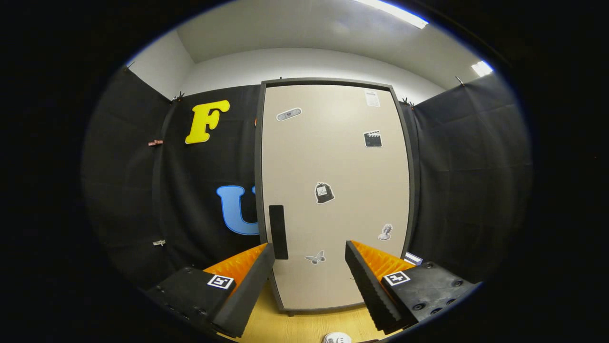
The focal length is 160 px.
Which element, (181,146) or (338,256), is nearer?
(338,256)

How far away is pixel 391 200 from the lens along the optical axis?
318 millimetres

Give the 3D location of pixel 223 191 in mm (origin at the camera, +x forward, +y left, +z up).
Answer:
(700, 424, -77)

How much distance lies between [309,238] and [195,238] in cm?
72.8

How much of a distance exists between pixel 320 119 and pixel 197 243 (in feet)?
2.967

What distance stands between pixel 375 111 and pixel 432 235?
1.030 metres

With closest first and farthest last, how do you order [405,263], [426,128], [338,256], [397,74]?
[405,263] < [338,256] < [426,128] < [397,74]

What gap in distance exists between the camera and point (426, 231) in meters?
0.803

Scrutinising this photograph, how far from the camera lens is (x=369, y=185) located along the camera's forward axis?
0.321 meters

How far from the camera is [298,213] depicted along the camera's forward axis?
322 millimetres

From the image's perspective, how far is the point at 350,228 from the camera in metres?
0.318

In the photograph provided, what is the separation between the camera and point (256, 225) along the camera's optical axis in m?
0.708

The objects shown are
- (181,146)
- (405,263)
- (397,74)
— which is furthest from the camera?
(397,74)

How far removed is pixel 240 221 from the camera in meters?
0.695

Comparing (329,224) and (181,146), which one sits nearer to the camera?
(329,224)

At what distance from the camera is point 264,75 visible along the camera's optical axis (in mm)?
869

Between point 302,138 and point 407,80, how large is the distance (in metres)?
1.619

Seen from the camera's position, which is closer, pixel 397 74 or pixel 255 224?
pixel 255 224

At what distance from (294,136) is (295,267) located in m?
0.352

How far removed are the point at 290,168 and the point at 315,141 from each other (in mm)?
85

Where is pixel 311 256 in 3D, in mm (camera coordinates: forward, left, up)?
(317, -8, -207)

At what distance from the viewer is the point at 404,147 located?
12.65 inches

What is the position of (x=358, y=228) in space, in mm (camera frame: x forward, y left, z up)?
(318, -110, -129)
